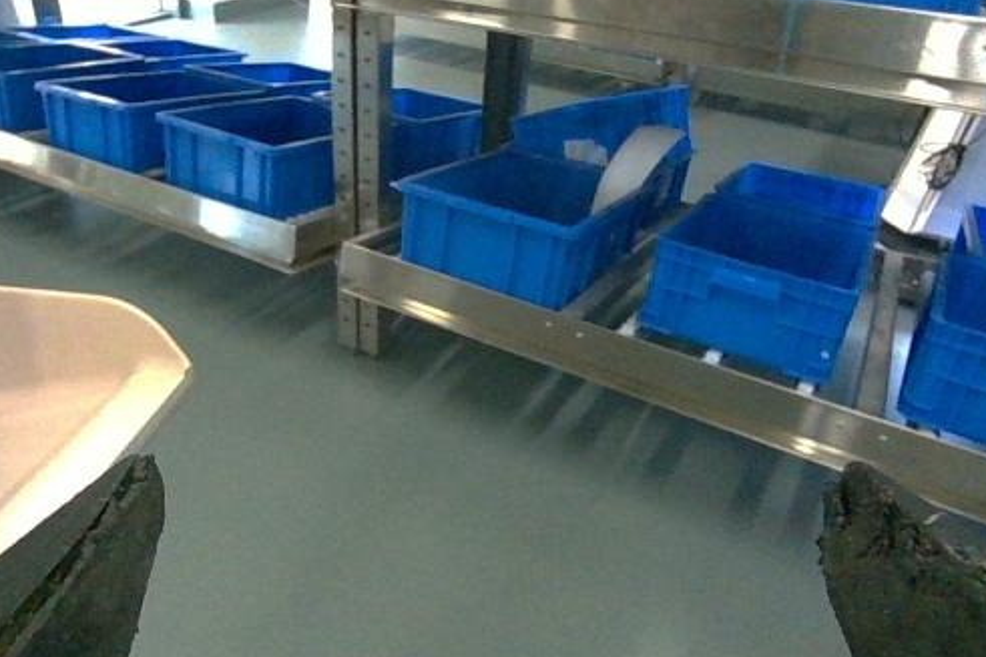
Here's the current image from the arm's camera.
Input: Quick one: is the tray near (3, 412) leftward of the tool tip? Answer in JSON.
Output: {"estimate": true}
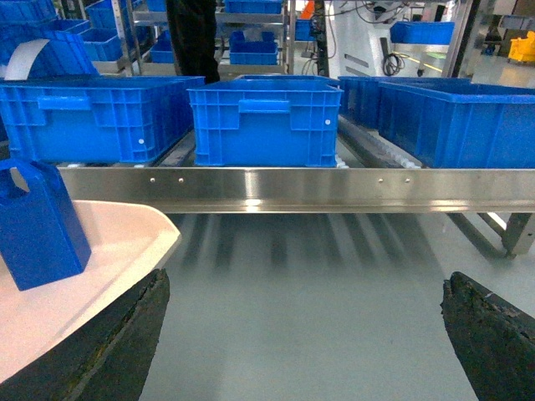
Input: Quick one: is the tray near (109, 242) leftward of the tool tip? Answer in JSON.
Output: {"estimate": true}
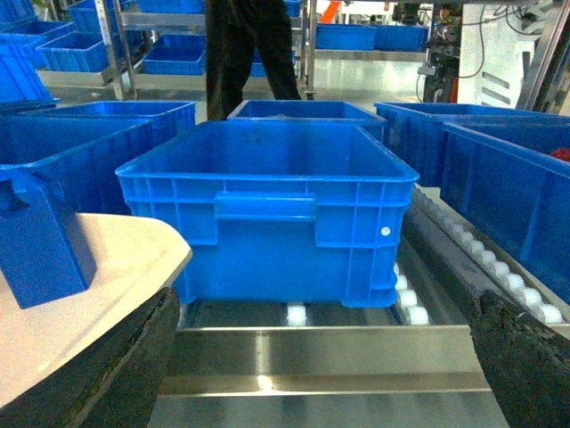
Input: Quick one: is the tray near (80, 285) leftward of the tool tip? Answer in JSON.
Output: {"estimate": true}
